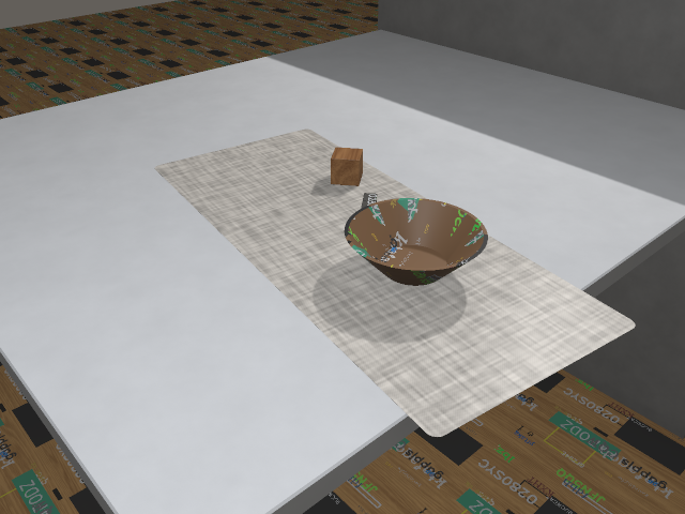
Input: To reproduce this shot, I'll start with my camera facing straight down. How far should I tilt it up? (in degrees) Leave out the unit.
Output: 57
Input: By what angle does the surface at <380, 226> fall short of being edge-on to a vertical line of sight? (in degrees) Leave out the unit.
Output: 42
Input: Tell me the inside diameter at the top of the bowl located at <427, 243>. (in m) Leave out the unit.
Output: 0.152
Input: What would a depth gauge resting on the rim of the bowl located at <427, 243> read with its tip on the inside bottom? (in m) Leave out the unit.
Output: 0.042
